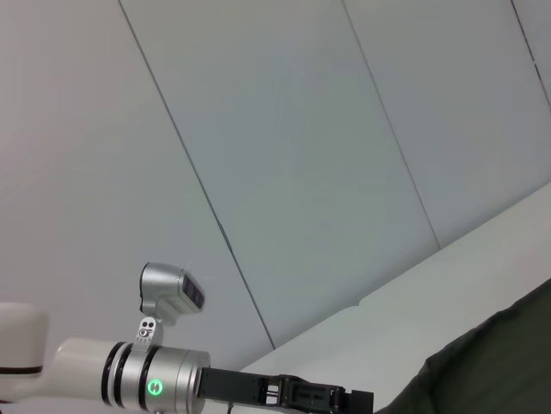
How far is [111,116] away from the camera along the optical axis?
813mm

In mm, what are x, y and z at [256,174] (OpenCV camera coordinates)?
(-40, -60, 895)

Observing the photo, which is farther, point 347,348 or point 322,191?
point 322,191

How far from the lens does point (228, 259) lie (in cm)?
87.5

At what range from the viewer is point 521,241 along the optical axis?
2.815 ft

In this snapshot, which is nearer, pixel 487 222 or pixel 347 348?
pixel 347 348

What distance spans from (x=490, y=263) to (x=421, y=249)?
0.630 ft

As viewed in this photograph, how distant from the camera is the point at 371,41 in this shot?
3.197 ft

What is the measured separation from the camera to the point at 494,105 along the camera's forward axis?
107.2cm

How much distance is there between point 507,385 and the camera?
0.496m

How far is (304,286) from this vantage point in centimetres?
92.2

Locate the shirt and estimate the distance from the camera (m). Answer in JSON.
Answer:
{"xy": [491, 363], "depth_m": 0.543}

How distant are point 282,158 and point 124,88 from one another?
0.282 meters

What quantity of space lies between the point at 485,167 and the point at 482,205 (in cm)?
7.7

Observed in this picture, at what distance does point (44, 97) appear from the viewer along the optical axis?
77.9 cm

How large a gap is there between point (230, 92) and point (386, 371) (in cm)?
50.9

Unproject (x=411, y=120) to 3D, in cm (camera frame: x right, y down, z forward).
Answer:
(25.1, -17.1, 100.4)

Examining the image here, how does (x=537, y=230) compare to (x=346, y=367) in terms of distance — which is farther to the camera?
(x=537, y=230)
